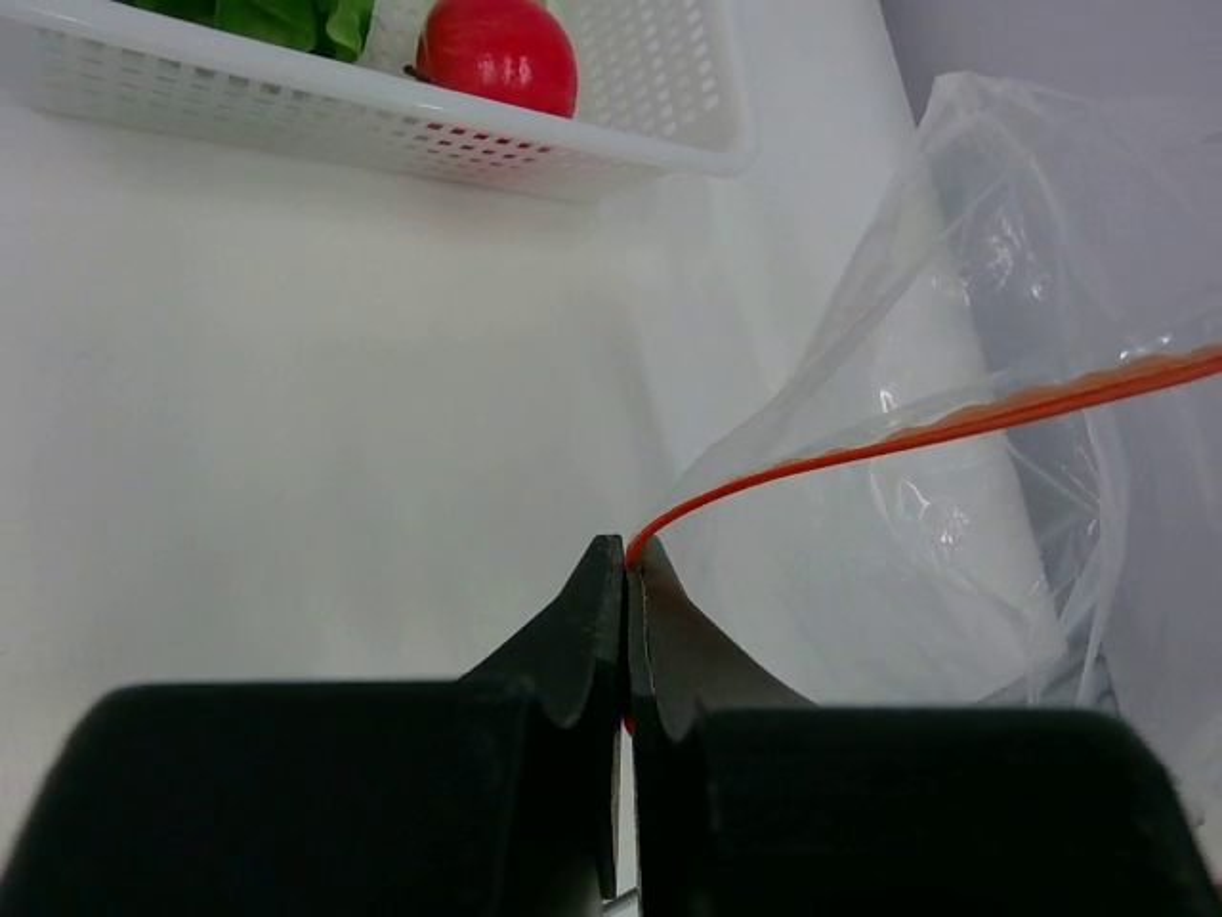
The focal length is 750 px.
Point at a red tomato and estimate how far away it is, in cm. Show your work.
Pixel: (493, 48)
Endpoints: (423, 29), (576, 65)
Span in the image = sqrt((576 - 423)^2 + (65 - 29)^2) = 157 px
Physical span ≈ 7.0 cm
Distance = focal length * physical span / span in the image = 750 * 7.0 / 157 = 33.4 cm
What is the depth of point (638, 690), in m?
0.08
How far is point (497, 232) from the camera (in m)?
0.40
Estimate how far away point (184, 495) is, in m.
0.29
